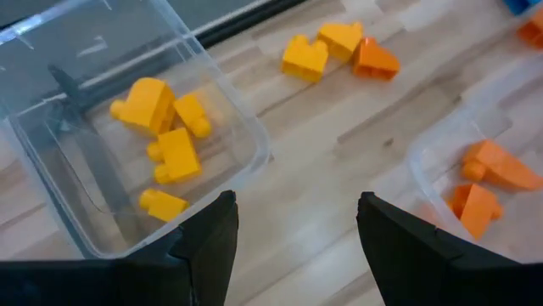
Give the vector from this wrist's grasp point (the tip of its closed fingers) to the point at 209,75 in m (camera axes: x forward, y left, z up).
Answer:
(0.160, 0.074, 0.098)

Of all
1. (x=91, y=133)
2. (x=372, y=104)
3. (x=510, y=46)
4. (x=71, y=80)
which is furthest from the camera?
(x=510, y=46)

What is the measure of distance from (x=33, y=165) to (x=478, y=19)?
0.674m

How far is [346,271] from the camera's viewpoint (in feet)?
1.214

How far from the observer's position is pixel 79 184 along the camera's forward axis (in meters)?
0.372

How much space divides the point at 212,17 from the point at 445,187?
1.474 feet

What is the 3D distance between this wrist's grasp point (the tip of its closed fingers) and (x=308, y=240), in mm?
287

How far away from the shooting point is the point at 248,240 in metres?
0.372

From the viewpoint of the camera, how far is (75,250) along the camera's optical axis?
0.730 feet

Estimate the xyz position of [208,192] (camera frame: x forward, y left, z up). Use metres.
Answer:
(0.383, 0.091, -0.051)

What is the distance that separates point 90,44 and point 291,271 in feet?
1.213

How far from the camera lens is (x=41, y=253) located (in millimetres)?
350

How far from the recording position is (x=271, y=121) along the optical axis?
1.359 feet

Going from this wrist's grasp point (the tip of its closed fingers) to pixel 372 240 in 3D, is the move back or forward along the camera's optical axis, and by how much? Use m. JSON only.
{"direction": "back", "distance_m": 0.019}

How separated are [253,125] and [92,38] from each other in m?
0.218

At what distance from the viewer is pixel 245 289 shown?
0.357 metres

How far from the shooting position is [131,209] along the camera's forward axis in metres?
0.371

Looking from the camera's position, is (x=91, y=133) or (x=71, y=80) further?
(x=91, y=133)

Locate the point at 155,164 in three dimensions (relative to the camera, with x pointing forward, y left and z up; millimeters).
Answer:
(387, 167, -12)

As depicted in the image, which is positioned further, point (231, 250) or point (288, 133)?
point (288, 133)

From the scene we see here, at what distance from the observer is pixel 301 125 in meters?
0.416

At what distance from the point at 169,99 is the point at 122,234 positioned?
0.620 ft

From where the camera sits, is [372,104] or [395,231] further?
[372,104]

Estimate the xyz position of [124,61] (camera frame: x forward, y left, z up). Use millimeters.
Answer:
(403, 221, 139)

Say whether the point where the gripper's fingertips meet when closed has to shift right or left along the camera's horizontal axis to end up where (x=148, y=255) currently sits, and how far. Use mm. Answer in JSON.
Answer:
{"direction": "left", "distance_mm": 38}

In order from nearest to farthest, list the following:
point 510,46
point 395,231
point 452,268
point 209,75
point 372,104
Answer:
1. point 452,268
2. point 395,231
3. point 209,75
4. point 372,104
5. point 510,46

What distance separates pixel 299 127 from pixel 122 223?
281 millimetres
